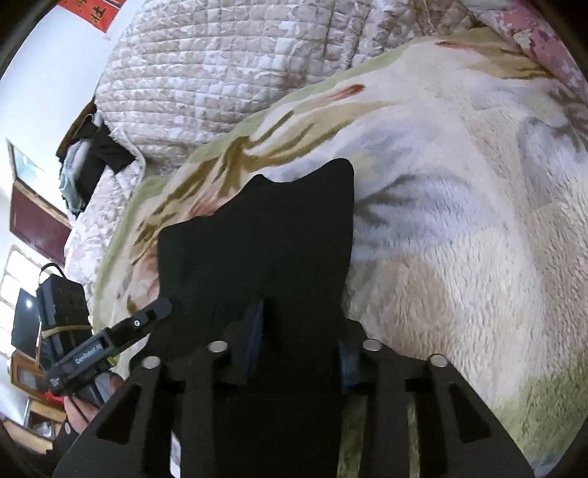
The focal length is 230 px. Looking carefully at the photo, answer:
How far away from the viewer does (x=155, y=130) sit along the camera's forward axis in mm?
447

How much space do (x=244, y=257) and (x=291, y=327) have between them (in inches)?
2.56

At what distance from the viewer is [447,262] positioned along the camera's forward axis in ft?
0.29

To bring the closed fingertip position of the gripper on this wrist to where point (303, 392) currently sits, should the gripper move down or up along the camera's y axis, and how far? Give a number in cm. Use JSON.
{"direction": "down", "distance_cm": 3.2}

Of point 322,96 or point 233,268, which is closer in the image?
point 233,268

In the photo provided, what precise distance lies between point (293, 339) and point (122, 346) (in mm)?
148

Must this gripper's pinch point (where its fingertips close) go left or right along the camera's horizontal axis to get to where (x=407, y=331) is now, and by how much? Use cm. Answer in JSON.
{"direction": "right", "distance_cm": 5.0}

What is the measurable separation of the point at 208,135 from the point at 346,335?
0.52 meters

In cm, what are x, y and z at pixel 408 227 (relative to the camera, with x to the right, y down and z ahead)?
(6.3, -1.0, 11.2)

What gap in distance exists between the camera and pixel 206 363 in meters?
0.07

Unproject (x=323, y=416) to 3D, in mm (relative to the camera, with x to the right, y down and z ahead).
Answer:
(14, 76, 79)

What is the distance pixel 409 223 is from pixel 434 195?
2.4 centimetres

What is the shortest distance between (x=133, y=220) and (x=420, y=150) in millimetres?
592

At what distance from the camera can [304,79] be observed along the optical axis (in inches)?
13.04

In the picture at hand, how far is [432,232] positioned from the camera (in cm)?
10.1

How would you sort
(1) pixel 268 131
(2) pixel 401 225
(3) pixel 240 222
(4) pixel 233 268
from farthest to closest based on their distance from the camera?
(1) pixel 268 131 > (3) pixel 240 222 > (4) pixel 233 268 > (2) pixel 401 225

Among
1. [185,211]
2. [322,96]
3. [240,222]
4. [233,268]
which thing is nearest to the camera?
[233,268]

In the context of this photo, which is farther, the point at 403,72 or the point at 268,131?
the point at 268,131

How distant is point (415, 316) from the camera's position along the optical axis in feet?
0.29

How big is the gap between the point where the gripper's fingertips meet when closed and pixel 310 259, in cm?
3.0

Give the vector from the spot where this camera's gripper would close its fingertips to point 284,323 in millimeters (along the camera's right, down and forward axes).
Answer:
(-5, 5, -13)

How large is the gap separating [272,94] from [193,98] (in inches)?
7.40

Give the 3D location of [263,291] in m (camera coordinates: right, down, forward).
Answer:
(-0.018, 0.027, 0.135)

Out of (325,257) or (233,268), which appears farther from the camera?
(233,268)

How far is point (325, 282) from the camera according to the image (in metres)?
0.12

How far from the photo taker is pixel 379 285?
0.11 metres

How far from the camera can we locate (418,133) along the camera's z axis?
13.5 centimetres
